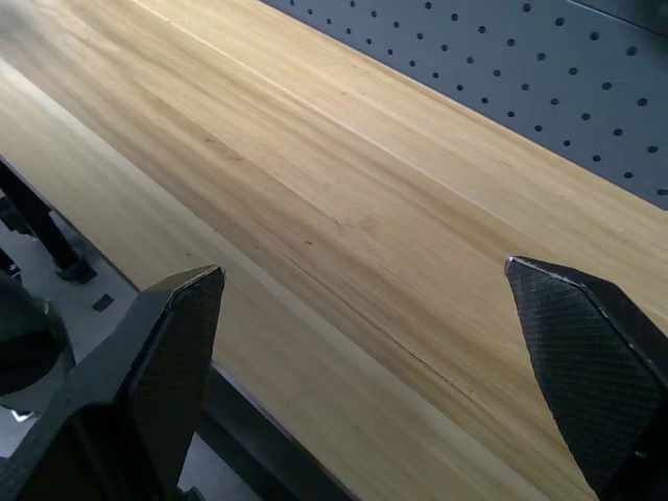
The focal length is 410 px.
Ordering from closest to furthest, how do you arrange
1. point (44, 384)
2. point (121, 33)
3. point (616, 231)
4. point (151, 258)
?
point (151, 258)
point (616, 231)
point (121, 33)
point (44, 384)

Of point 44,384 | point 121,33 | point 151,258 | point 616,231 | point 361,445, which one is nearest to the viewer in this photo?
point 361,445

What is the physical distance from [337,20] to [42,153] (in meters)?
0.279

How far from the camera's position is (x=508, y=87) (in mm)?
326

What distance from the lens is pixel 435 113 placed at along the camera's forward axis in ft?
1.149

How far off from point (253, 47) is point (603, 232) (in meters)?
0.333

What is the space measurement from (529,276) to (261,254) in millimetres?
169

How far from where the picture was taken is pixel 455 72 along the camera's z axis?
1.136 ft

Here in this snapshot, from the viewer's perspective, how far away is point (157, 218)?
24.8 cm

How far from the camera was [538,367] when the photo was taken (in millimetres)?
88

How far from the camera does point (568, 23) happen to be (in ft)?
0.897

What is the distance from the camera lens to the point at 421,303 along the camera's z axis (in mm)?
226

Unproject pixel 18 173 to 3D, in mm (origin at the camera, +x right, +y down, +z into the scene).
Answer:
(-203, -50, 265)

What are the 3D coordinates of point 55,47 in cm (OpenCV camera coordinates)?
(-23.8, -17.6, 35.2)

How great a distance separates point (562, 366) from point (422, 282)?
0.156 meters

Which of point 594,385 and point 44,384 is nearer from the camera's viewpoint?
point 594,385

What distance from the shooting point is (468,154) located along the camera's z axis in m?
0.316

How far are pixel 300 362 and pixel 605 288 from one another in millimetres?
150

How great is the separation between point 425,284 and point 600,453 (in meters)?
0.166

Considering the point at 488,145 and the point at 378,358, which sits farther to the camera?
the point at 488,145

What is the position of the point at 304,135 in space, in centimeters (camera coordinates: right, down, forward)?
(-1.8, -8.6, 30.9)

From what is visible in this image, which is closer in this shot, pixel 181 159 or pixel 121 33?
pixel 181 159

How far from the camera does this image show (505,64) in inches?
12.47
